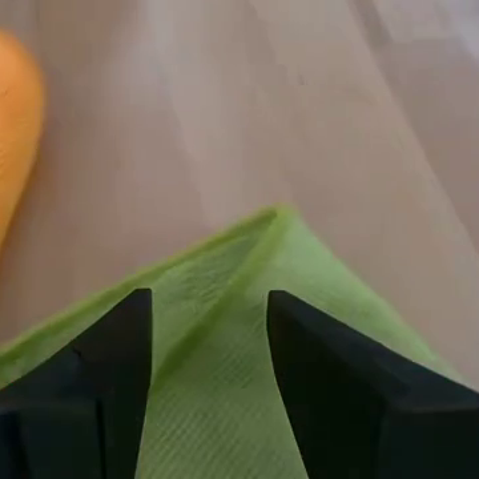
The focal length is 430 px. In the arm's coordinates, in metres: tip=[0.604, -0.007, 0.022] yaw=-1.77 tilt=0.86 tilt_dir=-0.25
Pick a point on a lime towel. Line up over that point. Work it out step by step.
Lime towel: at (218, 347)
Going straight down, the gripper lands at: (209, 332)
Gap right in the image ≈ 0.004 m
Gap up in the image ≈ -0.004 m
Image right, in the arm's axes = (cos(yaw), sin(yaw)) = (cos(-1.77), sin(-1.77)) = (-0.198, -0.980)
Image up, in the arm's axes = (-sin(yaw), cos(yaw)) = (0.980, -0.198)
Move = gap right × image right + gap up × image up = 0.004 × (-0.198, -0.980) + (-0.004) × (0.980, -0.198) = (-0.005, -0.003) m
New position = tip + move = (0.604, -0.007) + (-0.005, -0.003) = (0.599, -0.010) m
Length of the move = √((-0.005)² + (-0.003)²) = 0.006 m
Lined up before moving (within 0.02 m)? 0.006 < 0.02, so yes
